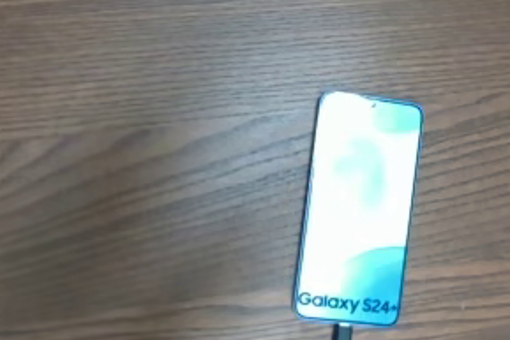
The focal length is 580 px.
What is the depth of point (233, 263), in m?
0.395
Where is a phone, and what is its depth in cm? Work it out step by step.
Location: (367, 127)
Endpoints: (345, 321), (372, 97)
Size in the image = √((372 - 345)² + (321 - 97)²) = 226 px
Physical size ≈ 15.7 cm
Distance = focal length · physical size / size in the image = 580 · 15.7 / 226 = 40.3 cm
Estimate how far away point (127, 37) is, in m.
0.389
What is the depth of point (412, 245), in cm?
41.3
